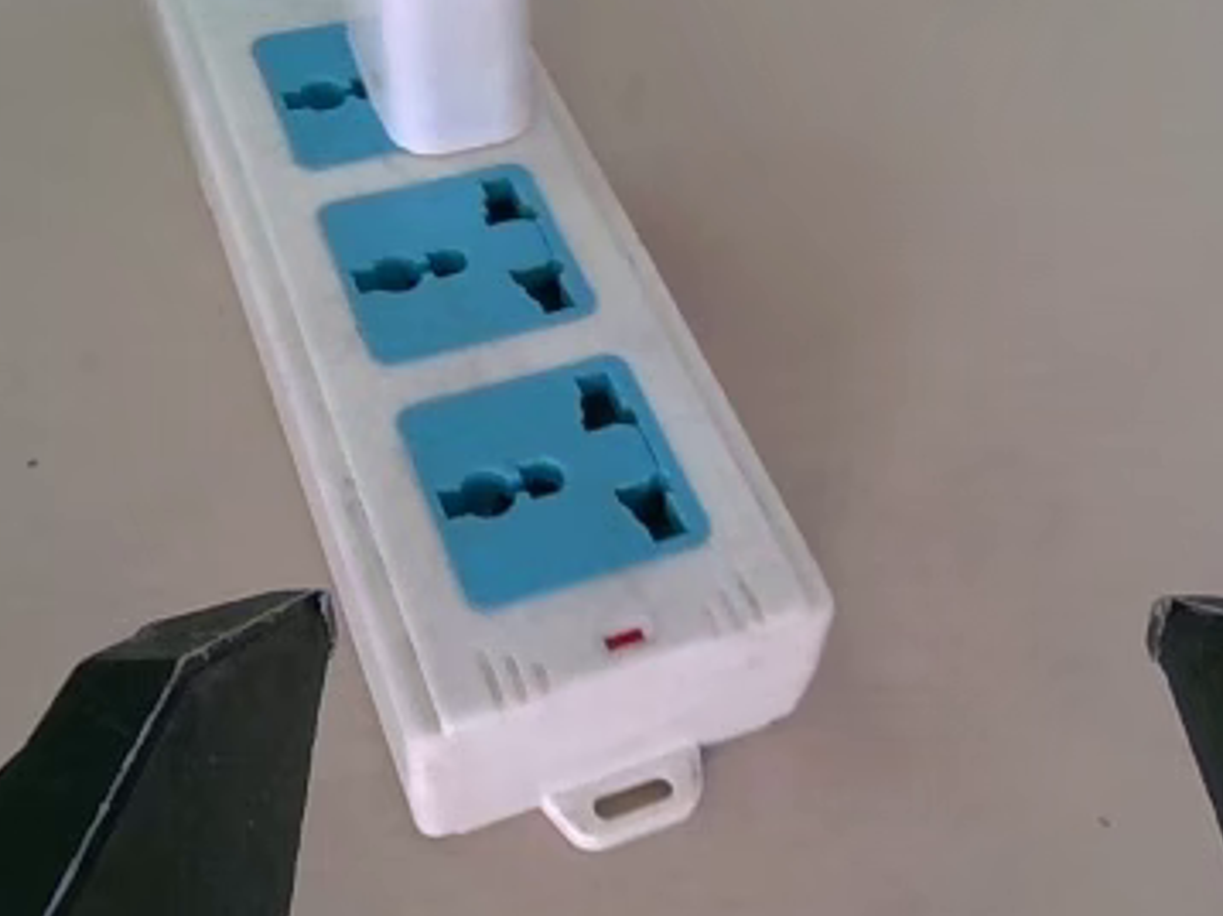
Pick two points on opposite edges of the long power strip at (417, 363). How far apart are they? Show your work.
Physical span ≈ 5.7 cm
Opposite edges: (279, 412), (656, 279)
Span in the image = √((656 - 279)² + (412 - 279)²) = 400 px
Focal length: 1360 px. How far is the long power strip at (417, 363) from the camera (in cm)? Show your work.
Distance from the camera = focal length × physical span / span in the image = 1360 × 5.7 / 400 = 19.4 cm
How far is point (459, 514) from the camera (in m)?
0.181
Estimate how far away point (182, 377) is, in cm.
23.3
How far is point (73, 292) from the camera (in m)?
0.239
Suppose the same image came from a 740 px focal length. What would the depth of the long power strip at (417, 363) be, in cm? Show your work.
Distance from the camera = focal length × physical span / span in the image = 740 × 5.7 / 400 = 10.5 cm
